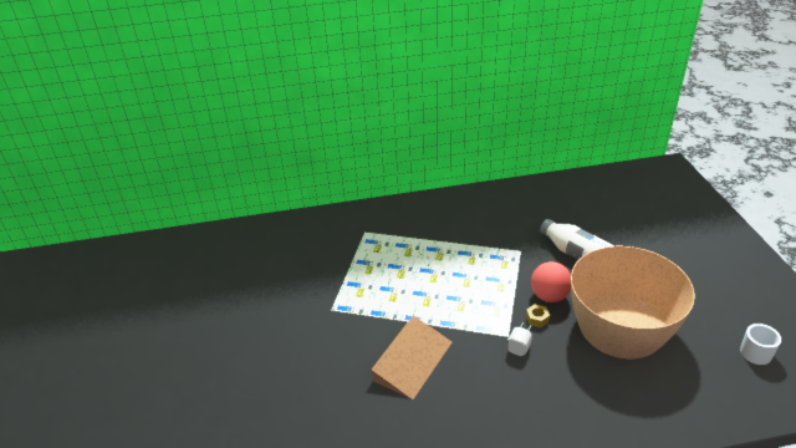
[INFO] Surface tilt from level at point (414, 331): 21 degrees
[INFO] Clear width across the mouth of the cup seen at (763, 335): 0.039 m
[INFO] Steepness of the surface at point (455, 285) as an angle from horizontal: 0 degrees
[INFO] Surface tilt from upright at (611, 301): 90 degrees
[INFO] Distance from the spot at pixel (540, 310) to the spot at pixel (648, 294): 0.180 m
